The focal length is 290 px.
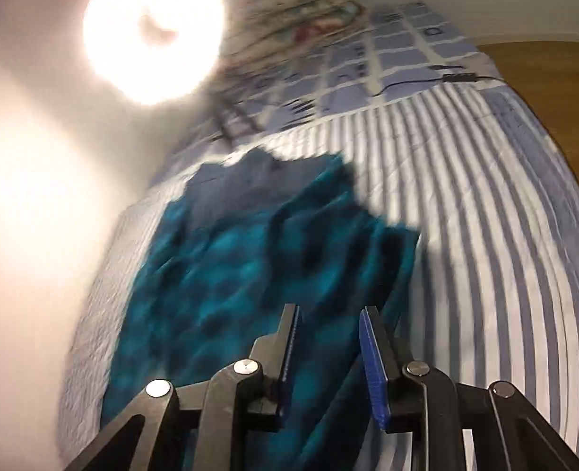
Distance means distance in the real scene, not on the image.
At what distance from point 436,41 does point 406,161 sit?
48.4cm

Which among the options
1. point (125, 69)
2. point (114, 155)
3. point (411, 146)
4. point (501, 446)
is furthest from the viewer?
point (114, 155)

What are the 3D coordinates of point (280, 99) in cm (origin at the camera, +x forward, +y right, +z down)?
(68.6, -2.9, -34.5)

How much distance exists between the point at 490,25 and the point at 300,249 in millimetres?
1584

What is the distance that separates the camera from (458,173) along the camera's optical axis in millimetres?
291

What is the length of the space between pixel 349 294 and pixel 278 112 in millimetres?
521

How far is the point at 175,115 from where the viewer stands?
105.1 centimetres

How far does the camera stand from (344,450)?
183mm

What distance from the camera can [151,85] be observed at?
1.714 ft

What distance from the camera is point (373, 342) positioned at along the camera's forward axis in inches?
3.53

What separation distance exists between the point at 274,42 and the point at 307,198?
2.883ft

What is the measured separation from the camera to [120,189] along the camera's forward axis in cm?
82.4

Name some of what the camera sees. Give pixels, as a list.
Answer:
- black cable (422, 81)
- ring light (151, 25)

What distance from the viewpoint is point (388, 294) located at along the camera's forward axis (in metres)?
0.243

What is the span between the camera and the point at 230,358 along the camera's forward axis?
0.951 ft

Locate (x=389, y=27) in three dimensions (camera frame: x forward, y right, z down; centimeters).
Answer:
(72.0, 30.1, -67.4)

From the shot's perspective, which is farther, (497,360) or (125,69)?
(125,69)

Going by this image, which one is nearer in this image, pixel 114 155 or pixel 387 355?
pixel 387 355
